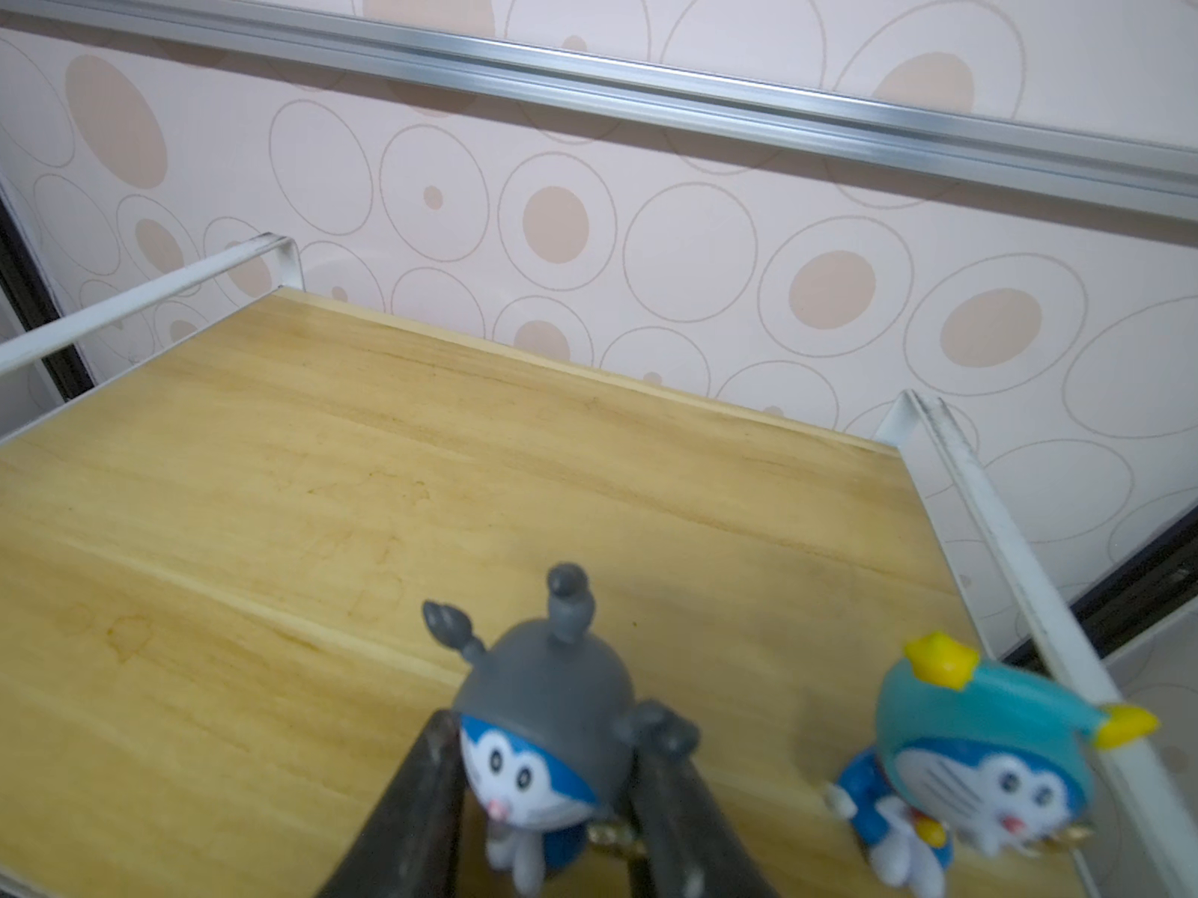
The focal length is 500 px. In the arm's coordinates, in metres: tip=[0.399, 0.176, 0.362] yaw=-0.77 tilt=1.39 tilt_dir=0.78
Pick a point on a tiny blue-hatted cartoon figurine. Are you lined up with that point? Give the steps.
Tiny blue-hatted cartoon figurine: at (974, 765)
Going straight down, the gripper lands at: (539, 765)
Offset right in the image ≈ 0.064 m
Offset up in the image ≈ -0.010 m
Image right, in the arm's axes = (cos(yaw), sin(yaw)) = (cos(-0.77), sin(-0.77)) = (0.718, -0.696)
Image up, in the arm's axes = (-sin(yaw), cos(yaw)) = (0.696, 0.718)
Move = offset right × image right + offset up × image up = 0.064 × (0.718, -0.696) + (-0.010) × (0.696, 0.718) = (0.039, -0.052) m
Goal = tip + move = (0.399, 0.176) + (0.039, -0.052) = (0.438, 0.124) m
Distance to move = √(0.039² + (-0.052)²) = 0.065 m
Lined up (within 0.02 m)? 0.065 ≥ 0.02, so no
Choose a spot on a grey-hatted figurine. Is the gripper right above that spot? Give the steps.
Grey-hatted figurine: at (534, 787)
Going straight down, the gripper lands at: (539, 765)
Offset right in the image ≈ -0.004 m
Offset up in the image ≈ -0.015 m
Image right, in the arm's axes = (cos(yaw), sin(yaw)) = (cos(-0.77), sin(-0.77)) = (0.718, -0.696)
Image up, in the arm's axes = (-sin(yaw), cos(yaw)) = (0.696, 0.718)
Move = offset right × image right + offset up × image up = -0.004 × (0.718, -0.696) + (-0.015) × (0.696, 0.718) = (-0.013, -0.008) m
Goal = tip + move = (0.399, 0.176) + (-0.013, -0.008) = (0.386, 0.168) m
Distance to move = √((-0.013)² + (-0.008)²) = 0.015 m
Lined up (within 0.02 m)? 0.015 < 0.02, so yes
